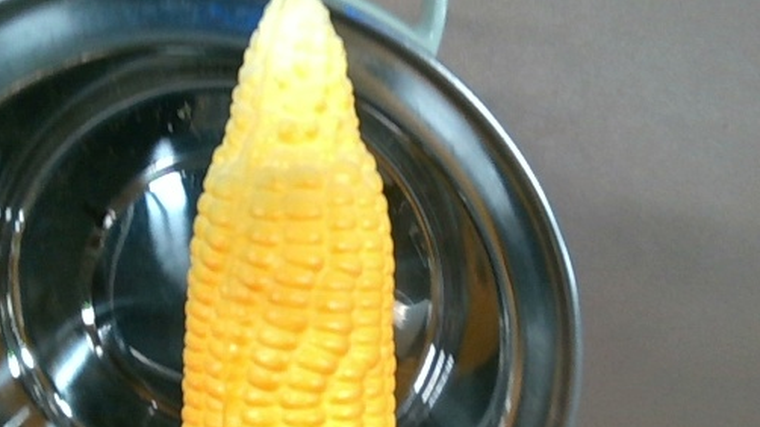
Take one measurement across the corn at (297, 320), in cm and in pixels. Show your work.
True size ≈ 4.2 cm
Opposite edges: (185, 320), (392, 320)
Apparent size = 392 − 185 = 207 px
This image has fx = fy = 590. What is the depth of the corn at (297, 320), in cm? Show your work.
Depth = focal length × true size / apparent size = 590 × 4.2 / 207 = 12.0 cm
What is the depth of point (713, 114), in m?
0.290
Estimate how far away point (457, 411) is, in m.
0.225
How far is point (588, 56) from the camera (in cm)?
28.1
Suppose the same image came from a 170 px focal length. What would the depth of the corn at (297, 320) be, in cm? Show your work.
Depth = focal length × true size / apparent size = 170 × 4.2 / 207 = 3.4 cm
